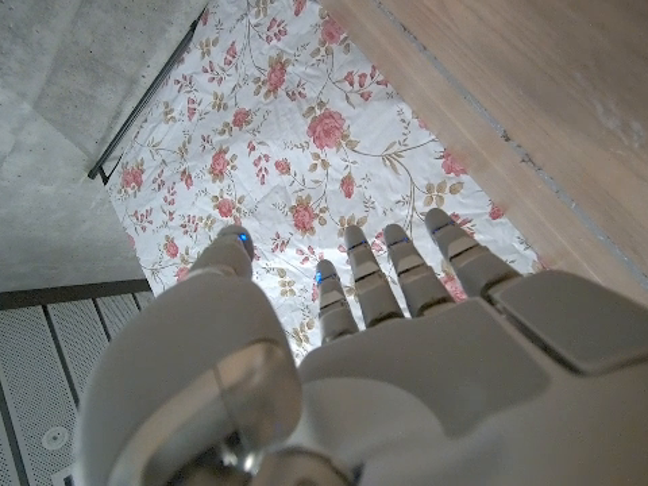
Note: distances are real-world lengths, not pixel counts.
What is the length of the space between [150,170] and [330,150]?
0.601m

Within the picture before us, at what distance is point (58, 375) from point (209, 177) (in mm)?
1107

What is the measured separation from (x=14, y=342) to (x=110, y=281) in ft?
1.502

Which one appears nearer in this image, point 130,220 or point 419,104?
point 419,104

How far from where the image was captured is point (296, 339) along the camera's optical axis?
67.6 cm

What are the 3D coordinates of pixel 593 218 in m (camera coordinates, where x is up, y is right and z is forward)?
(0.017, 0.206, 0.231)

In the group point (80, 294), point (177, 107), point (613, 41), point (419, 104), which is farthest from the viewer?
point (80, 294)

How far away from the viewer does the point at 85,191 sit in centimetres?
110.7

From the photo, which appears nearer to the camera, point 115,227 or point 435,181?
point 435,181

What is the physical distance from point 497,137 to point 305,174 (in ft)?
1.459

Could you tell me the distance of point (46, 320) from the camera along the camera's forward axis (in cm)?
129.0

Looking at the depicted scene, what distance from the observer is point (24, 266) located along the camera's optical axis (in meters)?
1.206

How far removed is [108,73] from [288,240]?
2.345 ft

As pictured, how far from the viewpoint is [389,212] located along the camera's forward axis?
0.593 meters

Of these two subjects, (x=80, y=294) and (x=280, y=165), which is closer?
(x=280, y=165)

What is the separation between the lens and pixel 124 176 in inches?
38.26

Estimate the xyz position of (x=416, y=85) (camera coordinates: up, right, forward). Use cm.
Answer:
(20.0, 12.8, 42.2)

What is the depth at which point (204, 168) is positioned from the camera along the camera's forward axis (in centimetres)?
81.0

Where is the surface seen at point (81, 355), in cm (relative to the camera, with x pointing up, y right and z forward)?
(-46.0, -107.4, 131.5)

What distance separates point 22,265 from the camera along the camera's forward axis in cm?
119.0

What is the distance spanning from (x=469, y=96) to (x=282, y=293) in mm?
537

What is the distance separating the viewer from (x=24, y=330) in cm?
122.6

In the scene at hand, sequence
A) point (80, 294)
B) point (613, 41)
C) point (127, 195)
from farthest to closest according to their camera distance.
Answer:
point (80, 294) > point (127, 195) > point (613, 41)
